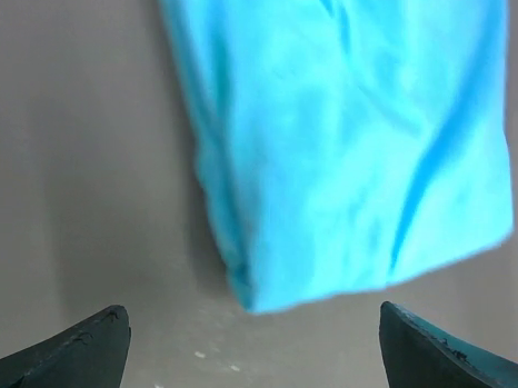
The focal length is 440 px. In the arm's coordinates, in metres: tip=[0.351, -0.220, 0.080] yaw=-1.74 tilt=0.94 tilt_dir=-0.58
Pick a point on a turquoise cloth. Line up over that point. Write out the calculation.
Turquoise cloth: pixel (346, 109)
Where the gripper would land: (190, 296)
Gap right in the picture ≈ 0.065 m
Gap up in the picture ≈ 0.086 m
Picture right, in the arm's axes = (cos(yaw), sin(yaw)) = (cos(-1.74), sin(-1.74)) = (-0.168, -0.986)
Picture up, in the arm's axes = (-sin(yaw), cos(yaw)) = (0.986, -0.168)
Move = gap right · picture right + gap up · picture up = 0.065 · (-0.168, -0.986) + 0.086 · (0.986, -0.168) = (0.074, -0.079) m
Goal = tip + move = (0.351, -0.220) + (0.074, -0.079) = (0.425, -0.299) m
Length of the move = √(0.074² + (-0.079)²) = 0.108 m
Lined up before moving (within 0.02 m)? 0.108 ≥ 0.02, so no
